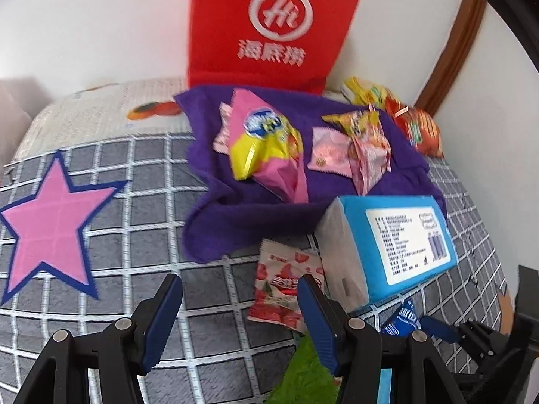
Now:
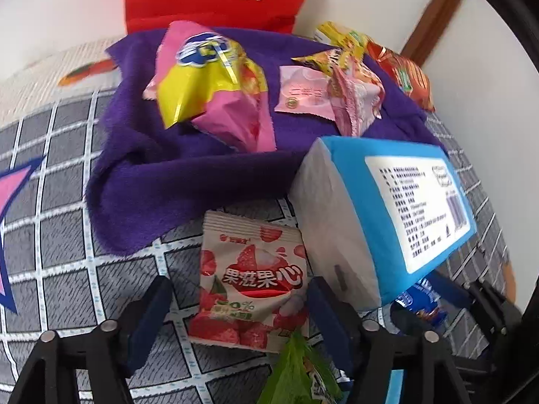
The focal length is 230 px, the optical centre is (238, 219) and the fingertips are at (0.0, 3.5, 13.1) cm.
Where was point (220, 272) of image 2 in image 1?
[269, 278]
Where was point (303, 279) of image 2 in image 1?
[321, 287]
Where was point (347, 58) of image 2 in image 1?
[366, 121]
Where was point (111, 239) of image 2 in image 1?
[194, 252]
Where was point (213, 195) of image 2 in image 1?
[265, 228]
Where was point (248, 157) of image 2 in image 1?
[292, 207]
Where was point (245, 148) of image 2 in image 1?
[288, 198]
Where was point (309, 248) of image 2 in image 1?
[326, 268]
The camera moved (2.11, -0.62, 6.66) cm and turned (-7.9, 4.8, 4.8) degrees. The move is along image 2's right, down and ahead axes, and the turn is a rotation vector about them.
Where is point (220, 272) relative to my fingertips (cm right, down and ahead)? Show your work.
In image 1: (269, 278)
Lens distortion: small
With the camera's turn undone = (269, 278) rotated by (7.9, -4.8, -4.8) degrees = (252, 243)
Parallax in x = 252 - 220 = 32 px
Pixels from centre = 252 - 238 = 14 px
Depth = (focal length × move right - pixels from centre × move ahead) / parallax = (230 × 2.11 - 14 × 6.66) / 32 = (485.3 - 93.24) / 32 = 392.06 / 32 = 12.3 cm
Right of the camera = (x - centre x) × depth / focal length = (220 - 238) × 12.3 / 230 = -1.0 cm
Down from the camera = (y - centre y) × depth / focal length = (272 - 219) × 12.3 / 230 = 2.8 cm
Offset = (right, down, depth) - fingertips = (-1.0, 2.8, 12.3) - (0.0, 3.5, 13.1) = (-1.0, -0.7, -0.8) cm
Between the fingers? yes
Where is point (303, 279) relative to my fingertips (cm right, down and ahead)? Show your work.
In image 1: (321, 287)
Lens distortion: too large to triangulate
Depth by eye ≈ 11.8 cm
Right of the camera ≈ 3.5 cm
Down from the camera ≈ 3.2 cm
Offset = (right, down, depth) - fingertips = (3.5, 3.2, 11.8) - (0.0, 3.5, 13.1) = (3.5, -0.3, -1.3) cm
Between the fingers? maybe
